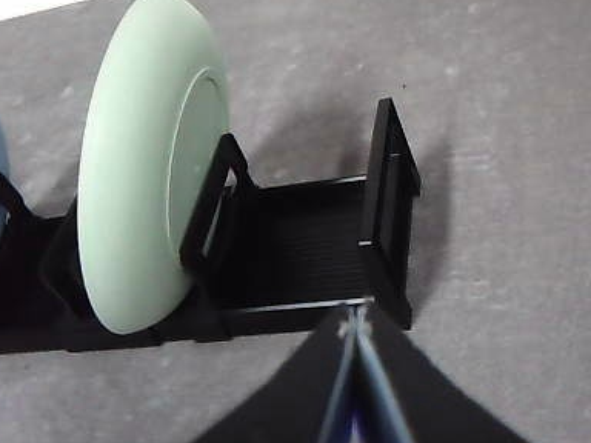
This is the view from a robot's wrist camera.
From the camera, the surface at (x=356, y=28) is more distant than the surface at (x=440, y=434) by 0.549 metres.
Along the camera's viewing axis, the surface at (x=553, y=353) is 0.356 metres out.
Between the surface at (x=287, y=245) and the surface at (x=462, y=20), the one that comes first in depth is the surface at (x=287, y=245).
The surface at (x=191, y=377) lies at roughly 0.436 metres from the camera.
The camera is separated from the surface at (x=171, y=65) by 0.352 metres.
